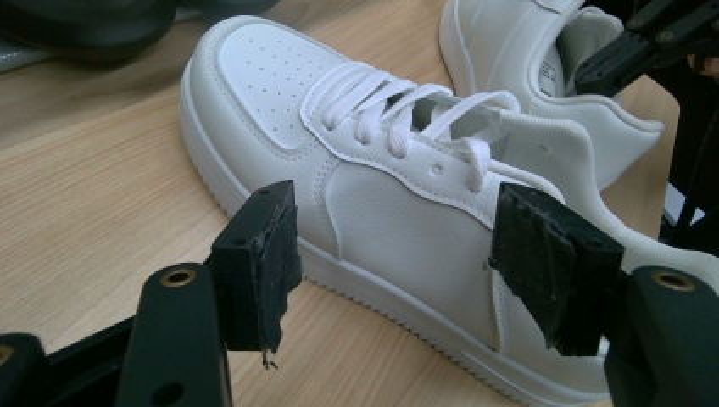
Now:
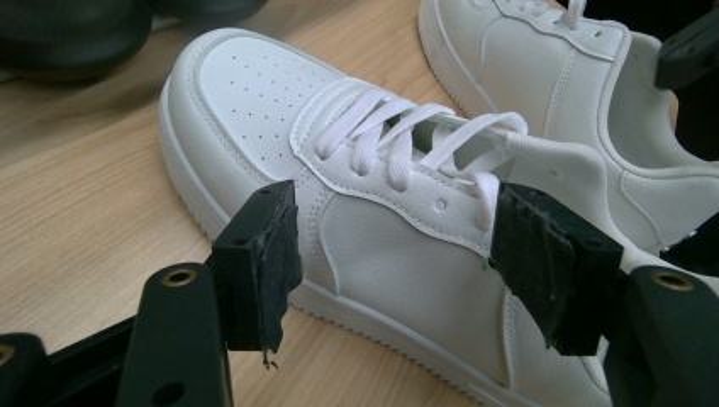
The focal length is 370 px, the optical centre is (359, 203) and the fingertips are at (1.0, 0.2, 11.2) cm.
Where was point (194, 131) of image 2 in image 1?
[212, 104]
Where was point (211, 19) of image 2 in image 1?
[230, 10]
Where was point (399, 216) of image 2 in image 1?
[398, 181]
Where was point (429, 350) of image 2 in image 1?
[426, 315]
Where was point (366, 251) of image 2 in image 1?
[368, 215]
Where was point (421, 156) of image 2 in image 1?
[420, 130]
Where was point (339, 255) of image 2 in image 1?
[343, 219]
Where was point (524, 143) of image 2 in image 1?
[517, 119]
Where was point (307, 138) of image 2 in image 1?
[316, 111]
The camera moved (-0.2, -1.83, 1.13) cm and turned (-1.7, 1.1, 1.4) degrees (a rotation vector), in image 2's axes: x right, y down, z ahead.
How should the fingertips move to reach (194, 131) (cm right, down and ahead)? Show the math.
Match in image 1: (212, 104)
Lens distortion: small
With the camera's turn undone = (212, 104) rotated by (1.7, -1.1, -1.4) degrees = (200, 95)
Shift in y = 95 - 131 = -36 px
Pixels from centre = 95 - 203 = -108 px
Depth = (focal length * move down - pixels from centre * move ahead) / shift = (370 * (-1.83) - (-108) * 1.13) / (-36) = (-677.1 - (-122.04)) / (-36) = -555.06 / (-36) = 15.4 cm
Right of the camera = (x - centre x) * depth / focal length = (194 - 359) * 15.4 / 370 = -6.9 cm
Down from the camera = (y - centre y) * depth / focal length = (131 - 203) * 15.4 / 370 = -3.0 cm
From the fingertips = (right, down, depth) - fingertips = (-6.9, -3.0, 15.4) - (1.0, 0.2, 11.2) = (-7.9, -3.2, 4.2) cm
If I closed now, would that point be between the fingertips? no
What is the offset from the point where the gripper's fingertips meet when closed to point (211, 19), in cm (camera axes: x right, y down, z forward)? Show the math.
Match in image 1: (230, 10)
Lens distortion: small
With the camera's turn undone = (230, 10) rotated by (1.7, -1.1, -1.4) degrees = (215, -2)
Shift in y = -2 - 19 = -21 px
Pixels from centre = -2 - 203 = -205 px
Depth = (focal length * move down - pixels from centre * move ahead) / shift = (370 * (-1.83) - (-205) * 1.13) / (-21) = (-677.1 - (-231.65)) / (-21) = -445.45 / (-21) = 21.2 cm
Right of the camera ≈ -8.6 cm
Down from the camera ≈ -10.7 cm
From the fingertips = (right, down, depth) - fingertips = (-8.6, -10.7, 21.2) - (1.0, 0.2, 11.2) = (-9.6, -10.9, 10.0) cm
If I closed now, would that point be between the fingertips? no
